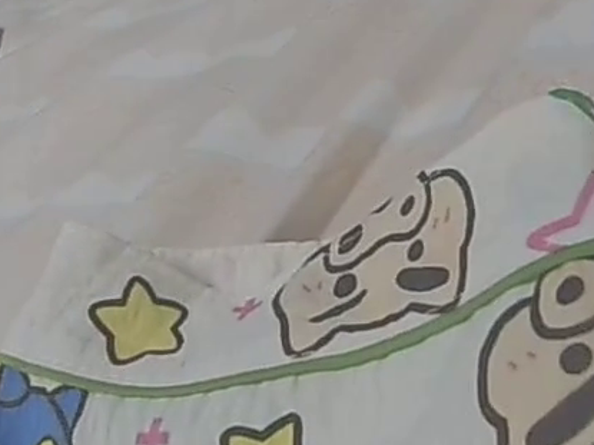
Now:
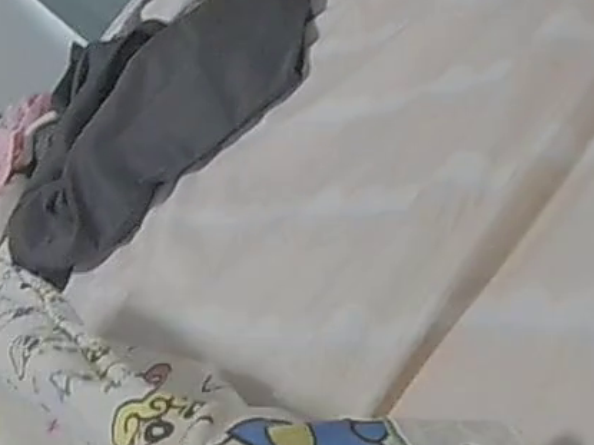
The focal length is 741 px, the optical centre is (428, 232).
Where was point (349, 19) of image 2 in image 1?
[7, 82]
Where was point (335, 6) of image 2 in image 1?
[0, 62]
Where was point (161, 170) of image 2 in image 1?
out of view
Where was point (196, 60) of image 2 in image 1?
out of view
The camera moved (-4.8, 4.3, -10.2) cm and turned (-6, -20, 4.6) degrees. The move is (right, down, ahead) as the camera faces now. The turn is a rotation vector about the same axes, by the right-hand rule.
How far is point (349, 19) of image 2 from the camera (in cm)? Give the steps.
Same point in image 1: (7, 82)
Lens distortion: too large to triangulate
Depth ≈ 56.2 cm
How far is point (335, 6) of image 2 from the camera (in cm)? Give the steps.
Same point in image 1: (0, 62)
Lens distortion: too large to triangulate
Depth ≈ 59.5 cm
